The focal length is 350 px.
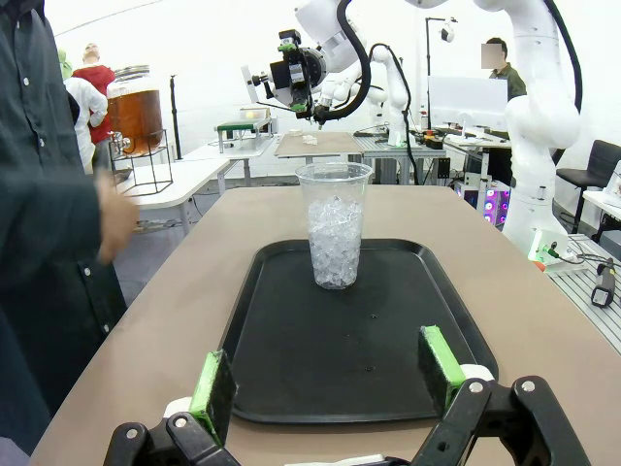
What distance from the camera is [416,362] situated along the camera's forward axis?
316 mm

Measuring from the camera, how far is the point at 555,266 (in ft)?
2.30

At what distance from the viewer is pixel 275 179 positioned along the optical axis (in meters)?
3.99

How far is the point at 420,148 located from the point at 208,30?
252.8 cm

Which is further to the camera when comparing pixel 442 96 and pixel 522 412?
pixel 442 96

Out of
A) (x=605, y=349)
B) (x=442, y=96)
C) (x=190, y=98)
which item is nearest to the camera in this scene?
(x=605, y=349)

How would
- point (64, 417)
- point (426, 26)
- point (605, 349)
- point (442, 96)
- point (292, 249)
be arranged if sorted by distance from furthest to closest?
1. point (426, 26)
2. point (442, 96)
3. point (292, 249)
4. point (605, 349)
5. point (64, 417)

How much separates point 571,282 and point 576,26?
3271 millimetres

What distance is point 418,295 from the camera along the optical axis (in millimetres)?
422

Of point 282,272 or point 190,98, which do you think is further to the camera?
point 190,98

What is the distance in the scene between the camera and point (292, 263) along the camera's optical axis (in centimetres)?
51.4

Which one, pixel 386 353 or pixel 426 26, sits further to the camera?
pixel 426 26

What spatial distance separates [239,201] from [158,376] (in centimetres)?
53.9

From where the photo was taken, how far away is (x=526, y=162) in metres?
0.68

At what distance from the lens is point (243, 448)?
237 mm

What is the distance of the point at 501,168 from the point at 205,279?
2877 millimetres

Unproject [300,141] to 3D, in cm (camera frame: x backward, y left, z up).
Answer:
(-251.5, 8.1, 71.4)

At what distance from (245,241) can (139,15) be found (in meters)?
3.97

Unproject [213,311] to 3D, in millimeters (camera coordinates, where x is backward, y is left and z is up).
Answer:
(-410, 118, -88)

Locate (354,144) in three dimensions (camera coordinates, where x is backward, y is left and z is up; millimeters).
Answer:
(-2381, -301, 658)

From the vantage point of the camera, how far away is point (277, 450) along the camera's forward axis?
23.5 cm

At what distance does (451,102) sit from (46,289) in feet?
8.18

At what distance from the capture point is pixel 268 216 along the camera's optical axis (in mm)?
695
